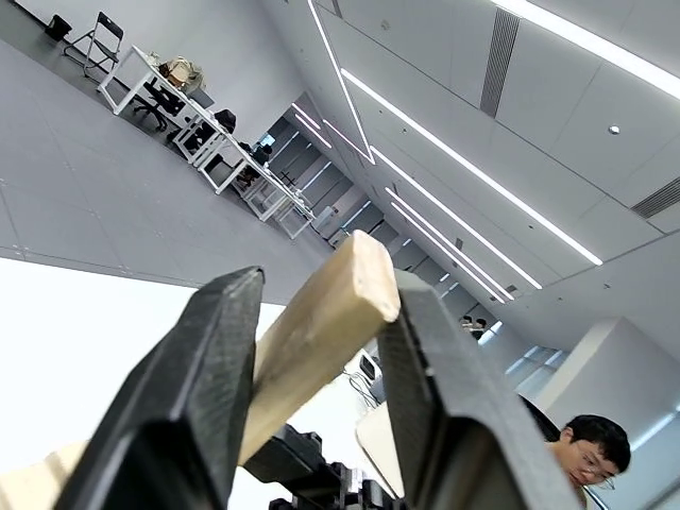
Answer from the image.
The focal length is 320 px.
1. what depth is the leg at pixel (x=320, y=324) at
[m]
0.074 metres
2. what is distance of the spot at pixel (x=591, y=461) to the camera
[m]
1.034 metres
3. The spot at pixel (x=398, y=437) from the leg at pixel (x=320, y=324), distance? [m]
0.029 metres
